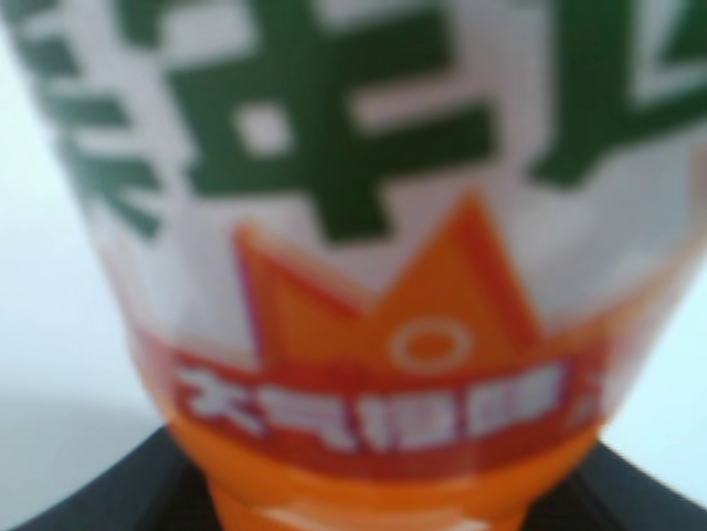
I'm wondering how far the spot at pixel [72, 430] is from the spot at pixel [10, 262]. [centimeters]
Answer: 8.7
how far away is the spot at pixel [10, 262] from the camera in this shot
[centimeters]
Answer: 22.8
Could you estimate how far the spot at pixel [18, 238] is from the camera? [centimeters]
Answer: 23.8
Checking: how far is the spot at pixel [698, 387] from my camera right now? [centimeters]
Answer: 19.8
